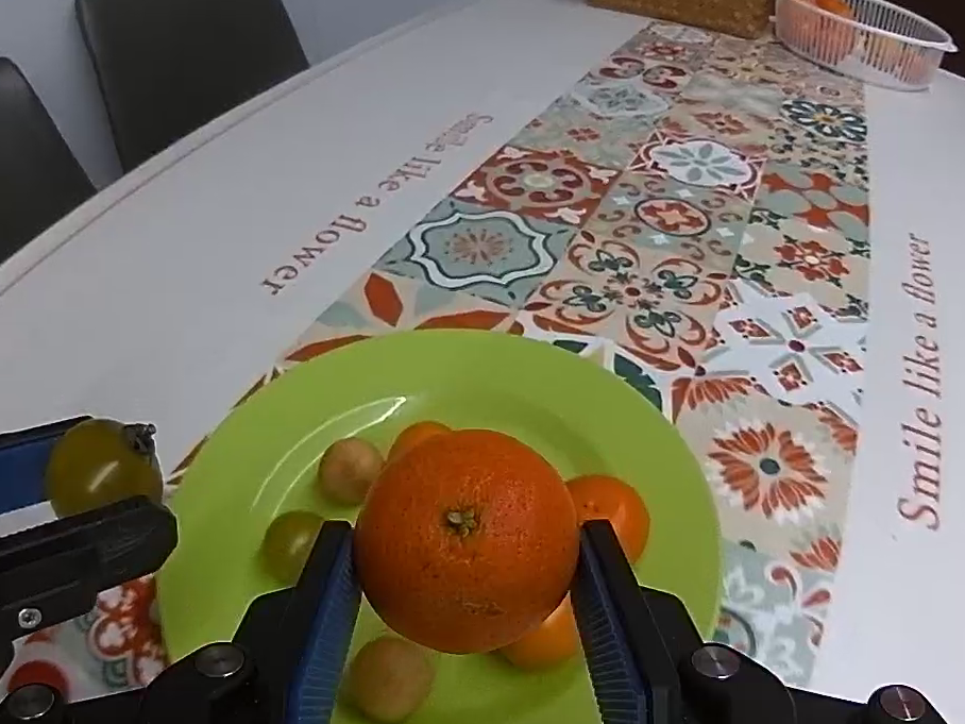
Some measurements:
> in this photo, which way does the green fruit at (293, 532) have to slide to end up at the green tomato at (104, 460): right or left?
Left
> Does sliding the green tomato at (104, 460) across to the green fruit at (293, 532) bring it closer to the camera or take it farther from the camera?
Farther
> The bright orange mandarin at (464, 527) stays where it is. Does the green tomato at (104, 460) need to be moved left or right to reach it?
Right
> From what you can see, is the bright orange mandarin too wide to fit between fingers opened to 0.03 meters?
Yep
> The green fruit at (293, 532) stays put while the bright orange mandarin is moved to it. Is that move closer to the camera or farther from the camera?
Farther
